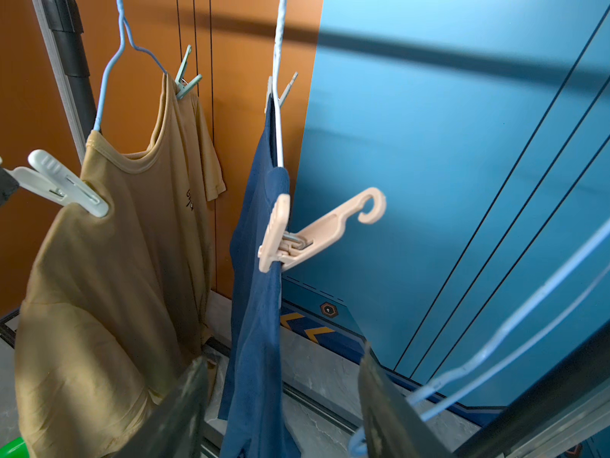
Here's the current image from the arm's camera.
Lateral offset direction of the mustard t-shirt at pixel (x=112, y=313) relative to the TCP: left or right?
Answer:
left
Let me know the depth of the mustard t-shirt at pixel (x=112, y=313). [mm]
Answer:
240 millimeters
